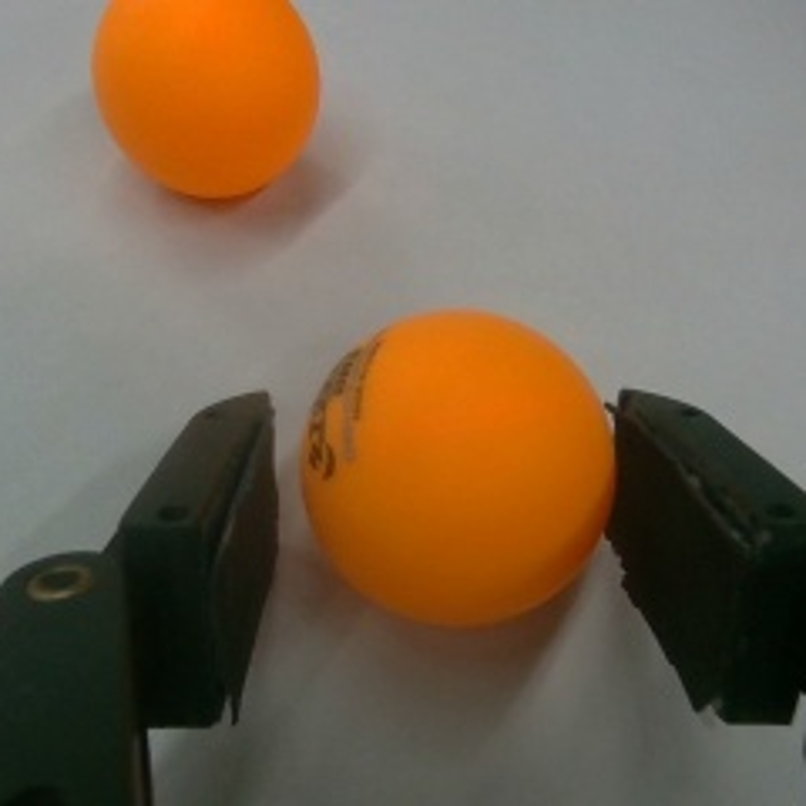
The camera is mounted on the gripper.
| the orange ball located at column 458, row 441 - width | 1.3 inches |
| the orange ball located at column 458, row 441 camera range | 2.7 inches |
